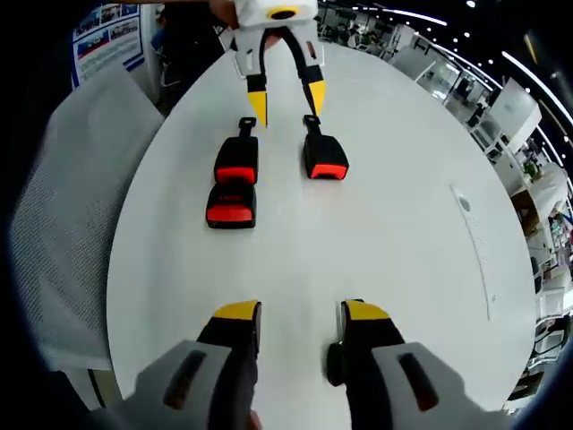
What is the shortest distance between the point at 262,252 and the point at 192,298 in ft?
0.284

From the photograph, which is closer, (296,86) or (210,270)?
(210,270)

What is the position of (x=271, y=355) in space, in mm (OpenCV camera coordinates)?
(-20, 125, 140)

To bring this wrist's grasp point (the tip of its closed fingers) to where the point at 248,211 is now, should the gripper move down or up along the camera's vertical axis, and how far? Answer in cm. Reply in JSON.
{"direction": "up", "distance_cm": 6.8}

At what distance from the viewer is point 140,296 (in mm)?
140

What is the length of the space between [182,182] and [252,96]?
139 mm

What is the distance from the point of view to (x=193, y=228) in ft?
0.616

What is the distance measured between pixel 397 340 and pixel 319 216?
6.49 inches

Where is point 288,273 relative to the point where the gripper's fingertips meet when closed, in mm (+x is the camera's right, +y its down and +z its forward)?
(-9, -8, 55)

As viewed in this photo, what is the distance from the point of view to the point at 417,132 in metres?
0.378

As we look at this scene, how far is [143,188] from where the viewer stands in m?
0.202

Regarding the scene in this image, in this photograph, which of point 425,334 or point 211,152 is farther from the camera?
point 211,152

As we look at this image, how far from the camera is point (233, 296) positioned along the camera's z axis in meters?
0.162

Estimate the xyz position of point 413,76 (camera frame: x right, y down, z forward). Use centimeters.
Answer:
(88.3, -104.6, 88.3)

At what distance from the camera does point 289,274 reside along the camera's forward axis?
180 mm

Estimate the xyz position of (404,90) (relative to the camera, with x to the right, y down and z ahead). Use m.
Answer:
(0.483, -0.555, 0.579)

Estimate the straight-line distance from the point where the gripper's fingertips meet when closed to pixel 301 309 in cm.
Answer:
4.6

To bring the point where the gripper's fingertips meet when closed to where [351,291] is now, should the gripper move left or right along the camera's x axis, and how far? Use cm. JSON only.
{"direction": "right", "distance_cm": 5.6}

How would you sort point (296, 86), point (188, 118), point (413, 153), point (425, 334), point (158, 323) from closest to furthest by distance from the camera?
point (158, 323), point (425, 334), point (188, 118), point (413, 153), point (296, 86)

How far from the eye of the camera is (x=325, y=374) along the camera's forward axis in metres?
0.134

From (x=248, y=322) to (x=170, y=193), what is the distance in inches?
7.90

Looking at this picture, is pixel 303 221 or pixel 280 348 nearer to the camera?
pixel 280 348

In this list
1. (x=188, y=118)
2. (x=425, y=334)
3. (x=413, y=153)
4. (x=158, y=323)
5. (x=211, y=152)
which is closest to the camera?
(x=158, y=323)

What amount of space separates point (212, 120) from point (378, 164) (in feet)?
0.966

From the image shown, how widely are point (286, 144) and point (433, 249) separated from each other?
26.7cm

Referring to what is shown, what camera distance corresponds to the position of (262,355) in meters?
0.139

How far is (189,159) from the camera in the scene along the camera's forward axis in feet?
0.769
